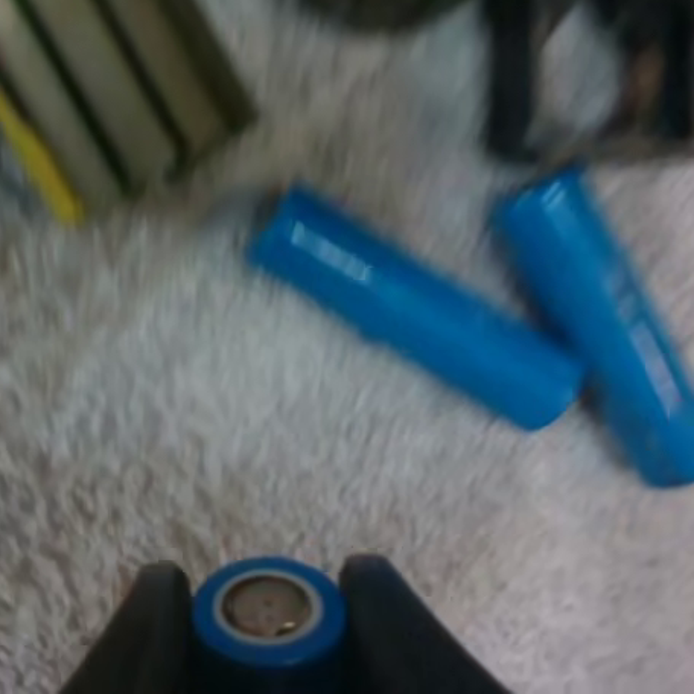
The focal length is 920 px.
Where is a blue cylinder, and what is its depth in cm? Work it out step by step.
Location: (344, 267)
Opposite edges: (269, 221), (567, 406)
Apparent size = √((567 − 269)² + (406 − 221)²) = 351 px
Real size ≈ 6.4 cm
Depth = focal length × real size / apparent size = 920 × 6.4 / 351 = 16.8 cm
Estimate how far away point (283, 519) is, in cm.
18.4
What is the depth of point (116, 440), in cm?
18.0
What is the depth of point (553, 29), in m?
0.173
